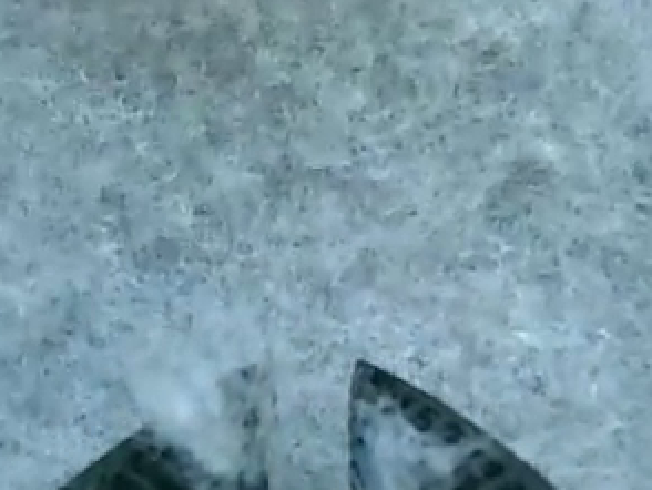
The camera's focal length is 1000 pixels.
Tell me how far into the scene the spot at x=402, y=213 sits, measured from the camera.
132 millimeters
Tell me how far into the scene the spot at x=32, y=382 sits, measured from the camera.
133 millimeters
Tell me how far into the scene the spot at x=602, y=284 sits, measured from the camera.
130 millimeters
